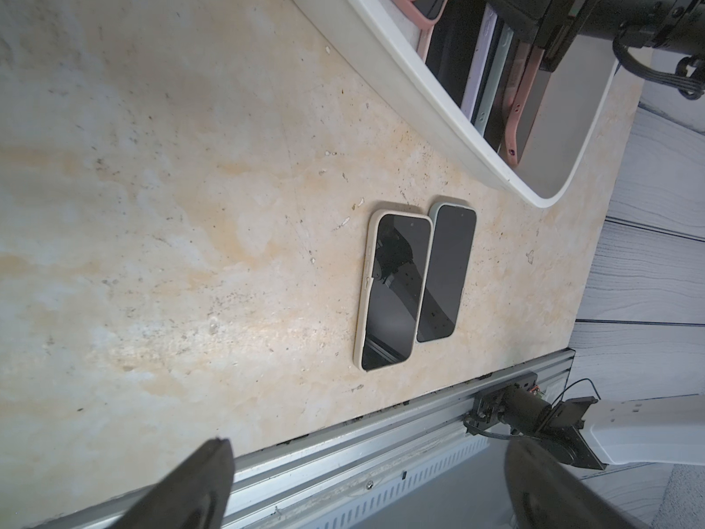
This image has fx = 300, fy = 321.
Query: Depth reading at pixel (20, 206)? Roughly is fine.
Result: 15 centimeters
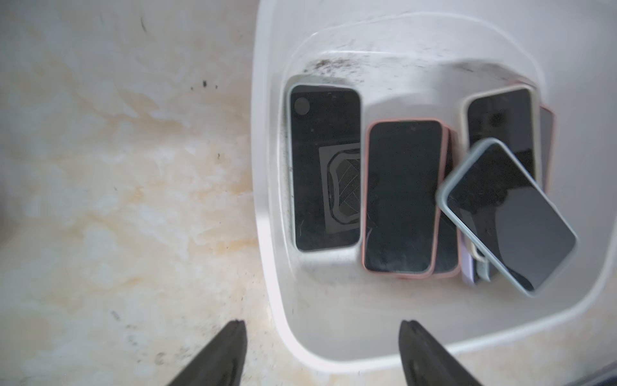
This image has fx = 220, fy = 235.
Query: Depth reading at pixel (238, 97)? Roughly is fine.
Result: 19 centimeters
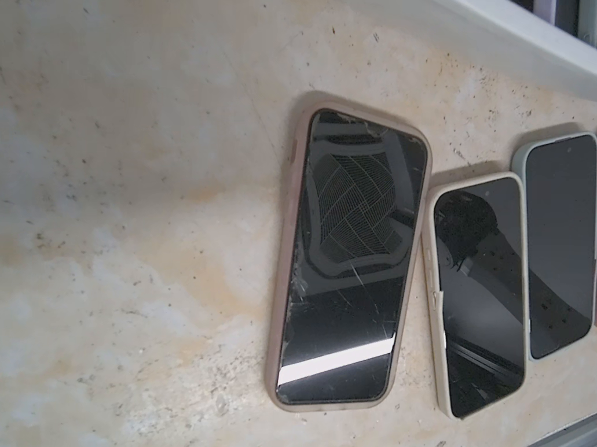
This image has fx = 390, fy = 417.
Query: Depth reading at pixel (102, 392)? Roughly is fine.
Result: 18 centimeters
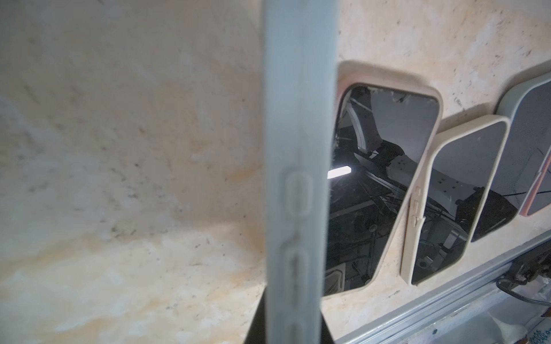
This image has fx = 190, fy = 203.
Query: Depth reading at pixel (499, 58)? Roughly is fine.
Result: 12 centimeters
